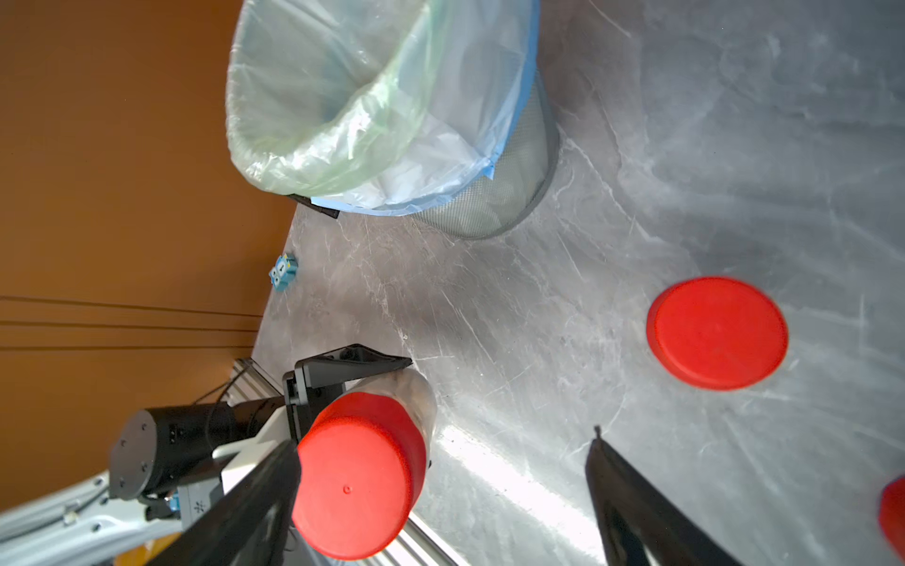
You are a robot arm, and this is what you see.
TCP advance needed to reach the red lid at (718, 333) (millimeters)	101
the red lid at (718, 333) lateral displacement from the fingertips (millimeters; count right as positive)	170
